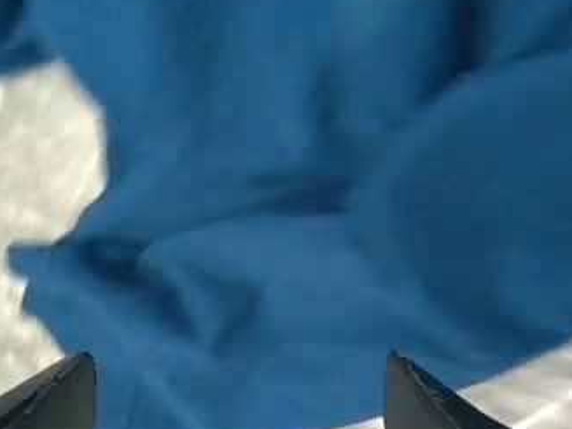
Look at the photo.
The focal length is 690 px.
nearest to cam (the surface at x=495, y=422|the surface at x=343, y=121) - the surface at x=495, y=422
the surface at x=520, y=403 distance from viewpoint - 230 millimetres
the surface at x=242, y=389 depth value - 275 millimetres
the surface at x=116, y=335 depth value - 275 millimetres
